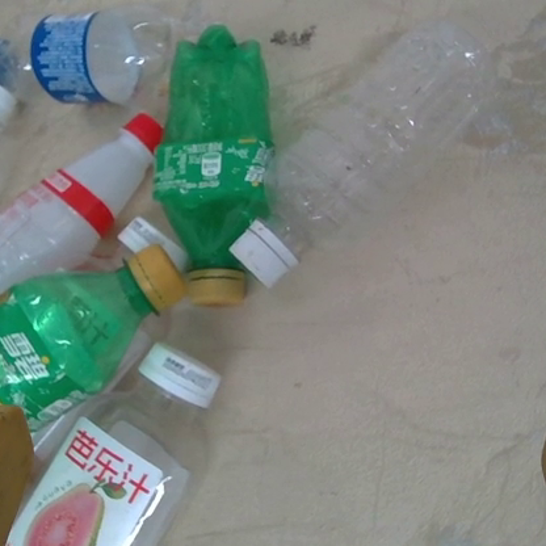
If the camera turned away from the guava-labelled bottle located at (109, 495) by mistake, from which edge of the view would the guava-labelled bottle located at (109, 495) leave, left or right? left
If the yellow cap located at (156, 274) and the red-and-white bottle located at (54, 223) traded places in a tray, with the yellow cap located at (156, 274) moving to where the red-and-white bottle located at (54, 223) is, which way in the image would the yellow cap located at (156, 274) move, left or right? left
